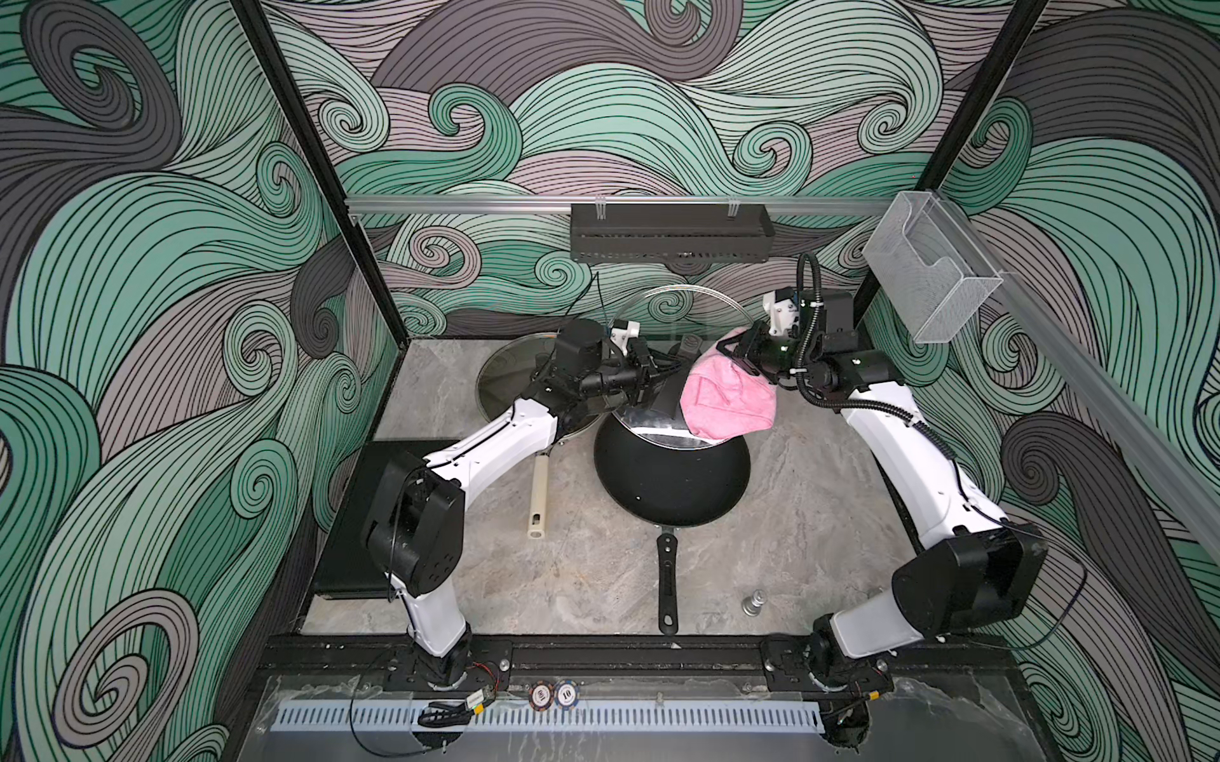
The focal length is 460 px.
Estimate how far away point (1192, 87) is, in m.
0.534
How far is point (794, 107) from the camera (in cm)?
84.9
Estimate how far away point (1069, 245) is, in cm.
67.0
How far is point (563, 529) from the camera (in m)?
0.904
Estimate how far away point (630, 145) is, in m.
0.892
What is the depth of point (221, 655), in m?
0.683
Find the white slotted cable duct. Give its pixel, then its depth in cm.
(289, 717), 70.9 cm
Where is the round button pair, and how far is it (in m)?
(542, 695), 0.721 m
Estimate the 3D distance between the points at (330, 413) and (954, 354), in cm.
125.0
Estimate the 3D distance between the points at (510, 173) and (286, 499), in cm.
74.8
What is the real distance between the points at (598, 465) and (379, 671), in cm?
49.2
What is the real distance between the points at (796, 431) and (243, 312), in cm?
108.7
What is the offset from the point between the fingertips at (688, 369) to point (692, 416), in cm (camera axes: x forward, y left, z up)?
2.0, -1.0, -8.0
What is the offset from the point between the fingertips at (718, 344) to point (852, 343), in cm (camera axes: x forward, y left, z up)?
-19.3, -12.5, -1.2
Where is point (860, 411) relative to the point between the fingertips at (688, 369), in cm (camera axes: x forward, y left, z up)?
-22.4, -15.5, -5.2
